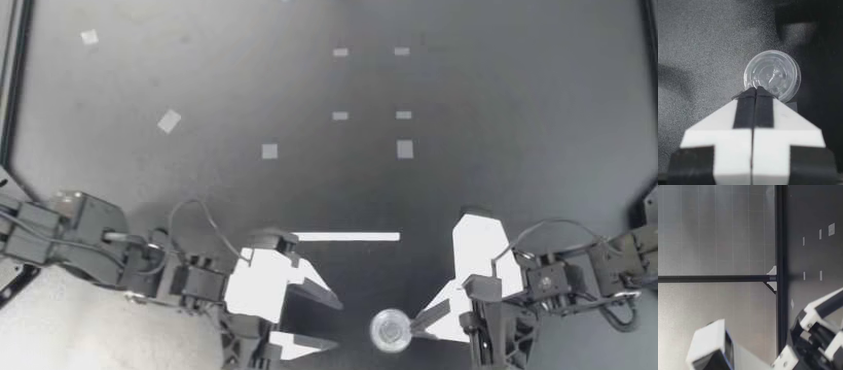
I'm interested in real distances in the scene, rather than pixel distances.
> Quick check: how far is the spot at (680, 57) from the spot at (728, 33)?
Approximately 6.3cm.
> Quick check: how far is the spot at (839, 67) from the spot at (751, 55)?
Approximately 8.5cm.
> Quick check: how far is the spot at (697, 13) from the spot at (745, 54)?
Approximately 8.5cm.
> How far from the camera would you say the spot at (825, 73) is?
Approximately 21.5cm.
> What's the distance from my viewpoint to the spot at (697, 13)?
Approximately 28.6cm.
